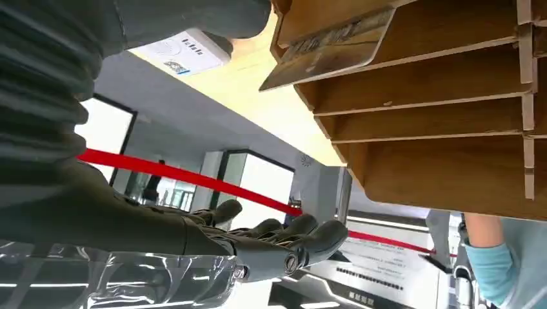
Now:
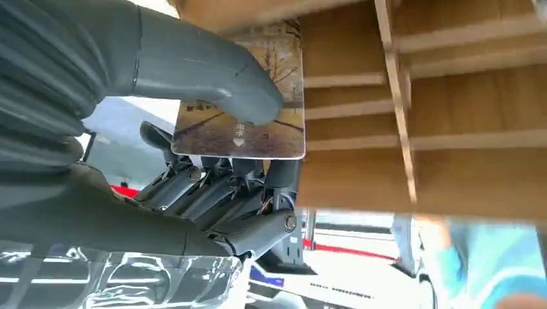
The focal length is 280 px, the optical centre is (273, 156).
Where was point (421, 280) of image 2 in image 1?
[458, 275]
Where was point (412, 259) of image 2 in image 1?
[448, 253]
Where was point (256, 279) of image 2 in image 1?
hidden
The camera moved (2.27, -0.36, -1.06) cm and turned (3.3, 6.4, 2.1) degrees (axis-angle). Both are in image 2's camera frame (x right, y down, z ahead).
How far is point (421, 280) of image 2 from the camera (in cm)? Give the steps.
Match in image 1: (458, 275)
Lens distortion: small
With the camera's turn undone = (458, 275) rotated by (-3.3, -6.4, -2.1) degrees = (424, 280)
Parallax in x = 424 − 421 = 3 px, too small to triangulate
Depth ≈ 187.5 cm
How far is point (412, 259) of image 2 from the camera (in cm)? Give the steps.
Match in image 1: (448, 253)
Lens distortion: small
With the camera's turn undone = (448, 253) rotated by (-3.3, -6.4, -2.1) degrees = (414, 259)
Parallax in x = 414 − 412 = 2 px, too small to triangulate
Depth ≈ 306.8 cm
